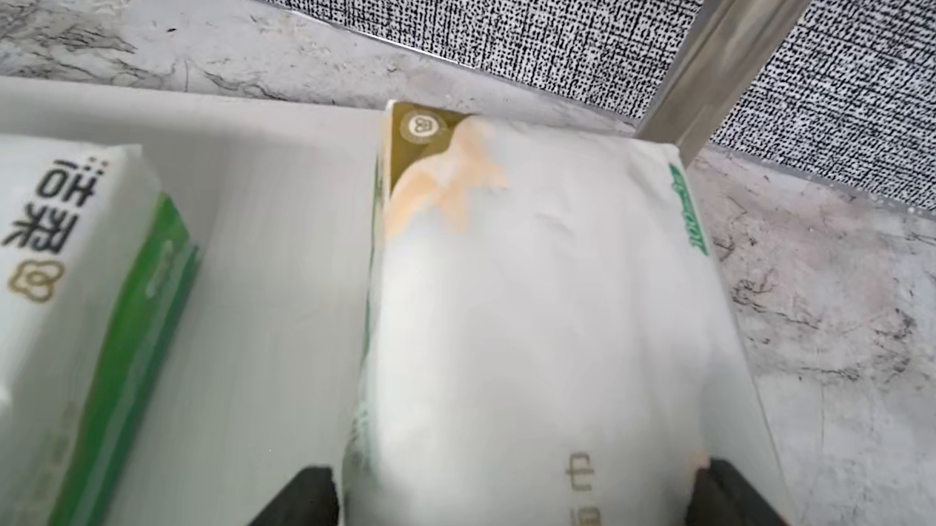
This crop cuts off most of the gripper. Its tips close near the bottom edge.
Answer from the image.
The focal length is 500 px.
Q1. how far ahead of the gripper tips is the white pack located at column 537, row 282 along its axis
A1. Approximately 0.027 meters.

